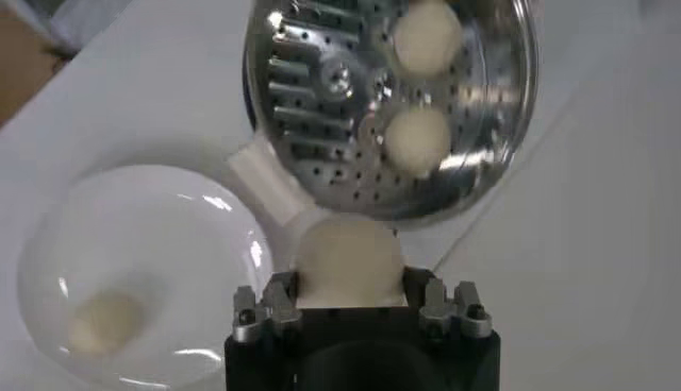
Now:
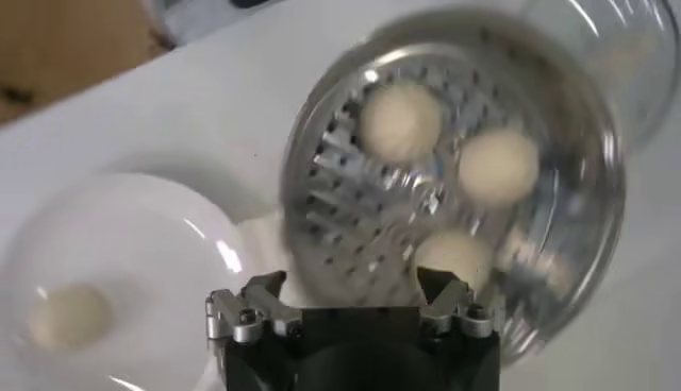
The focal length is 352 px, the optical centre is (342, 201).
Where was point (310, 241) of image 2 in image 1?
[294, 161]
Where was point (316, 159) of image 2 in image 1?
[272, 86]
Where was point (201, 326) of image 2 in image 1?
[227, 285]
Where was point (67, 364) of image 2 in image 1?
[124, 362]
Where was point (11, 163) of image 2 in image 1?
out of view
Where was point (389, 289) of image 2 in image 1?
[375, 177]
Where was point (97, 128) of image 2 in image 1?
[51, 142]
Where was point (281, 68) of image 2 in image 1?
[203, 24]
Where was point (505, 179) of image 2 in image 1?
[436, 43]
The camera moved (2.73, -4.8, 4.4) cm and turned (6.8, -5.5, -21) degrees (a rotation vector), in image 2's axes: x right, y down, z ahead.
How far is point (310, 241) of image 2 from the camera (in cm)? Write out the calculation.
Match in image 1: (294, 161)
Lens distortion: small
Without the rotation = (294, 161) rotated by (-6.8, 5.5, 21) degrees = (337, 194)
Shift in y = 194 - 241 = -47 px
Pixels from centre = 194 - 201 = -7 px
Depth = (focal length * move down - pixels from centre * move ahead) / shift = (352 * (-4.8) - (-7) * 4.4) / (-47) = (-1689.6 - (-30.8)) / (-47) = -1658.8 / (-47) = 35.3 cm
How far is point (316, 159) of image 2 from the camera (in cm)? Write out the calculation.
Match in image 1: (272, 86)
Lens distortion: small
Without the rotation = (272, 86) rotated by (-6.8, 5.5, 21) degrees = (344, 120)
Shift in y = 120 - 159 = -39 px
Pixels from centre = 120 - 201 = -81 px
Depth = (focal length * move down - pixels from centre * move ahead) / shift = (352 * (-4.8) - (-81) * 4.4) / (-39) = (-1689.6 - (-356.4)) / (-39) = -1333.2 / (-39) = 34.2 cm
